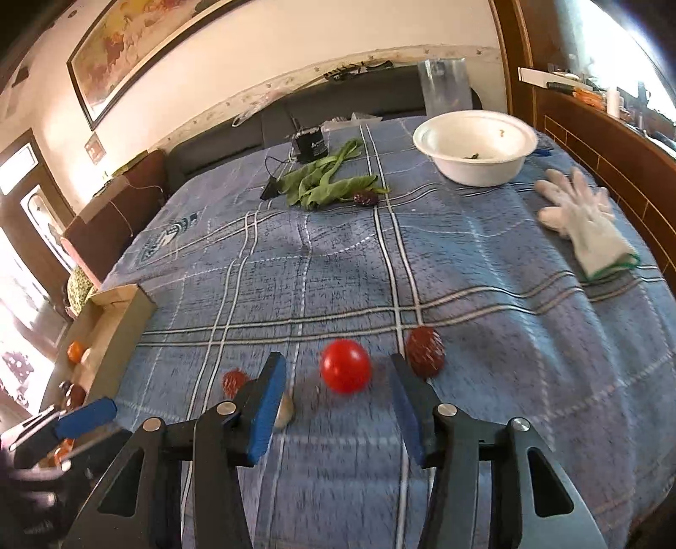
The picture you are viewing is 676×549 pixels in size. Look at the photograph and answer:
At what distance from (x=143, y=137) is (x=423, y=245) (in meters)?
2.27

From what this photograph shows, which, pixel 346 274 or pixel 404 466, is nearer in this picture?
pixel 404 466

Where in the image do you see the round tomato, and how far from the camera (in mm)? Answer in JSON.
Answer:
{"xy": [345, 365], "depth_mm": 130}

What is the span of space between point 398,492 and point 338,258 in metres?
0.18

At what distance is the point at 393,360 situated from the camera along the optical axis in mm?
111

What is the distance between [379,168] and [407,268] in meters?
0.20

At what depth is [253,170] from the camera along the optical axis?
1.589ft

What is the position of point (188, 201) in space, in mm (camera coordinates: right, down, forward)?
(-336, -207, 504)

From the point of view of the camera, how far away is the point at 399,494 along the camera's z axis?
0.321 ft

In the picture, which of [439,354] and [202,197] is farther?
[202,197]

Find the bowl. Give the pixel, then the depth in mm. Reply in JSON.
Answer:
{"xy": [474, 145], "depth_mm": 262}

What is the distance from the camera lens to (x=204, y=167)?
4.219 feet

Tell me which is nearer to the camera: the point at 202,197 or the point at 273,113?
the point at 202,197

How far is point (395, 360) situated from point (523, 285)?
0.396ft

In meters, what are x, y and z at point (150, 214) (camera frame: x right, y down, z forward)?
(-1.205, -0.502, 1.336)

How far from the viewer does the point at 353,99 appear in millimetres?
957

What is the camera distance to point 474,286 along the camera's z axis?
153mm

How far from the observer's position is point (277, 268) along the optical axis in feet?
0.76

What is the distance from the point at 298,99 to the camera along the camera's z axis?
3.319 ft
